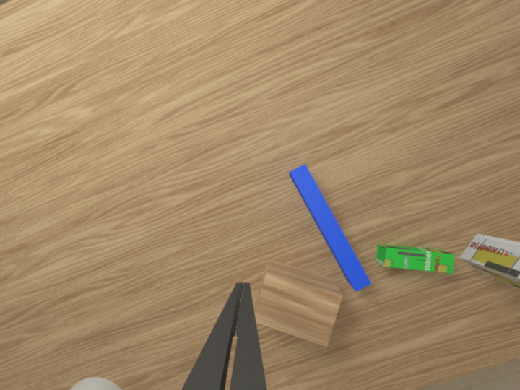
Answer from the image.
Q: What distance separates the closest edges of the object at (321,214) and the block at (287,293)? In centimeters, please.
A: 1.4
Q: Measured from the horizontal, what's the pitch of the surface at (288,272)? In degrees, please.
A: 90
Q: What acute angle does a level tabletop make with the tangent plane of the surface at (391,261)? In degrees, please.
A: 0
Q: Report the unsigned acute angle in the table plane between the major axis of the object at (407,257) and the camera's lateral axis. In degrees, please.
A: 5
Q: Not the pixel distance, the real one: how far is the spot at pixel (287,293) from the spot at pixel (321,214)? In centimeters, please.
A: 8.3
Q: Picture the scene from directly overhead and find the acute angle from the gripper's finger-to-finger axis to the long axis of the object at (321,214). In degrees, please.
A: 61
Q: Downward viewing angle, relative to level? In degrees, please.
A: 85
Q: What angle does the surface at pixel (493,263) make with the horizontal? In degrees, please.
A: 90
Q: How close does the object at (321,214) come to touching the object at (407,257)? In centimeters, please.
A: 2.0
